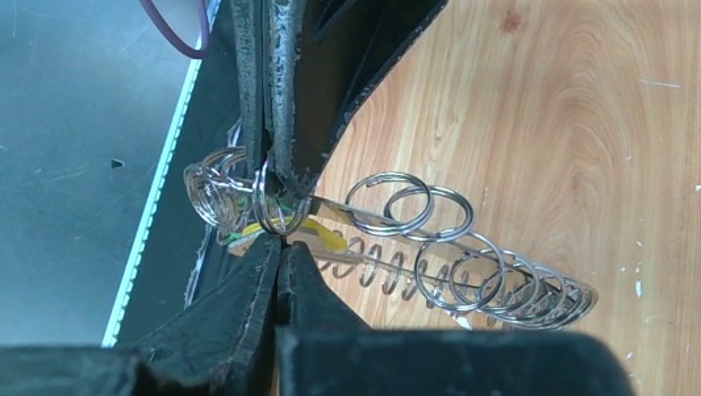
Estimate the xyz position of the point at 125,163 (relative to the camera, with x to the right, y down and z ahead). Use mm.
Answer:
(-192, -29, 465)

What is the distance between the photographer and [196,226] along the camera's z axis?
0.426 meters

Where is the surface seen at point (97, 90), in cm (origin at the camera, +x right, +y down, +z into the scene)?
(-23.3, -9.9, 49.9)

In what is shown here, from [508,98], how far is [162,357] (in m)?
0.360

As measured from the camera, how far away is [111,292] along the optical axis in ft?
1.414

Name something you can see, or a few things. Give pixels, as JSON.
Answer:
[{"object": "small split ring", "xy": [276, 201]}, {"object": "yellow key tag", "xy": [321, 228]}]

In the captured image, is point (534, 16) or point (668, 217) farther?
point (534, 16)

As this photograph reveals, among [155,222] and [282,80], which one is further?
[155,222]

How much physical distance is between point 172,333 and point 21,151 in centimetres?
50.9

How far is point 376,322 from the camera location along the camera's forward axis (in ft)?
1.223

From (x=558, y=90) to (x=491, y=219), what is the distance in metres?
0.100

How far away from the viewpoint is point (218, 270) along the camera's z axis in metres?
0.414

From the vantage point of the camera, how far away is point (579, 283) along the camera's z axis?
0.345m

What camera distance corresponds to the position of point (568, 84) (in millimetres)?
387

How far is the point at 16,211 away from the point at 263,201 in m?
0.448

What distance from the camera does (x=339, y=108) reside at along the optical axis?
145 mm

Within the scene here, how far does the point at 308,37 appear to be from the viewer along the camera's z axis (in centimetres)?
12.7

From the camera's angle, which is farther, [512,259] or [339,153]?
[339,153]
